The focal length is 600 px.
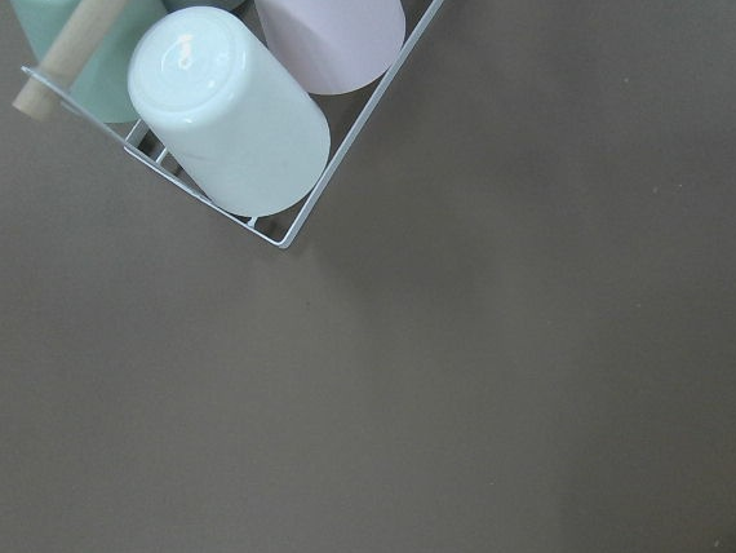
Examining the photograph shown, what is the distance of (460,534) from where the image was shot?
14.14 inches

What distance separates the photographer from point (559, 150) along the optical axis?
384 mm

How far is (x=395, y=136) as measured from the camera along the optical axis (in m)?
0.396

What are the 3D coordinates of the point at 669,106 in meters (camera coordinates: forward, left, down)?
(0.380, -0.190, -0.107)

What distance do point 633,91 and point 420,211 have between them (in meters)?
0.155

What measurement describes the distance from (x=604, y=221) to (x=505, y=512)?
189 mm

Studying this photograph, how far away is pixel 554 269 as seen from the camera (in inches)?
14.73

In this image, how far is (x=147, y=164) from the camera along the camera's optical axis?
1.326ft

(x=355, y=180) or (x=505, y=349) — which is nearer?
(x=505, y=349)

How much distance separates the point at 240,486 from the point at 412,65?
0.294 metres

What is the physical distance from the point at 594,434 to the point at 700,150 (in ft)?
0.618

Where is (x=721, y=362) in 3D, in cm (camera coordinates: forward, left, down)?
(35.7, -21.2, 5.2)

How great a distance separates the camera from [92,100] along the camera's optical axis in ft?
0.987

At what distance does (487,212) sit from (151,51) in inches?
8.58

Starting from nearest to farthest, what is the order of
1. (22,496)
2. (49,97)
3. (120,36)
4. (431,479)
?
1. (49,97)
2. (120,36)
3. (431,479)
4. (22,496)

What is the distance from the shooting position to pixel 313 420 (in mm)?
377

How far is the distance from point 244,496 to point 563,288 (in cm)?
23.8

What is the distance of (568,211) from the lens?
378 mm

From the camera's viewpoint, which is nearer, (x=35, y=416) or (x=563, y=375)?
(x=563, y=375)

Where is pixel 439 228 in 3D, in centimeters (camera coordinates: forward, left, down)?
(38.5, -4.6, -3.1)

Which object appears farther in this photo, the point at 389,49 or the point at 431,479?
the point at 431,479

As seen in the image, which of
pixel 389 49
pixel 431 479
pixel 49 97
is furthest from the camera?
pixel 431 479

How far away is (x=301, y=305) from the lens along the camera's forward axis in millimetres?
388
